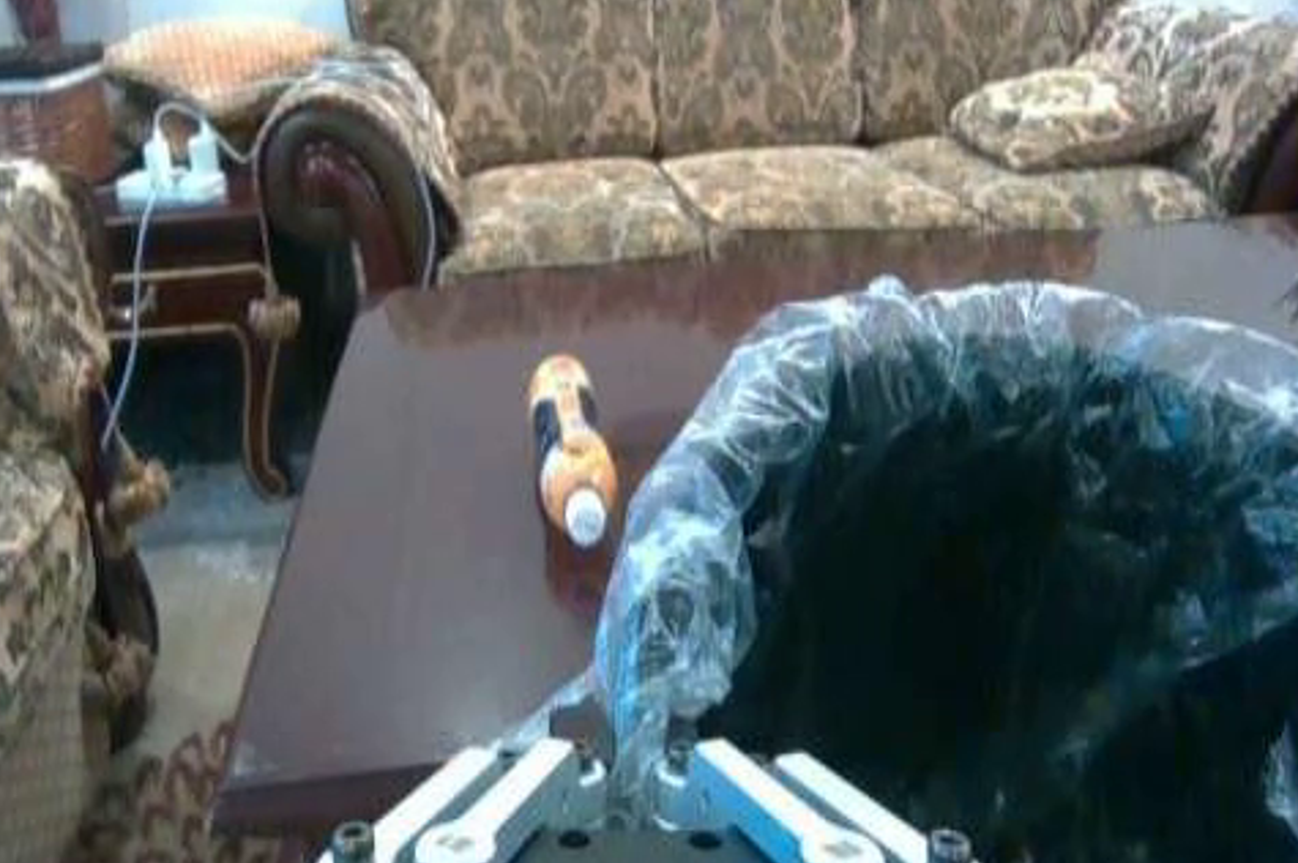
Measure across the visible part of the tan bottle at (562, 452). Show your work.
Physical size ≈ 6.0 cm
Opposite edges: (537, 456), (604, 447)
Size in the image = √((604 - 537)² + (456 - 447)²) = 68 px
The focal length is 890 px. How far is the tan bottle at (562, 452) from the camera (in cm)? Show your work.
Distance from the camera = focal length × physical size / size in the image = 890 × 6.0 / 68 = 78.5 cm
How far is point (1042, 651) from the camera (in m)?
0.27
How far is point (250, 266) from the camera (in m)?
1.79
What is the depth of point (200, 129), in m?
1.81
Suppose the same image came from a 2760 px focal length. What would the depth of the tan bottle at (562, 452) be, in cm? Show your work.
Distance from the camera = focal length × physical size / size in the image = 2760 × 6.0 / 68 = 243.5 cm
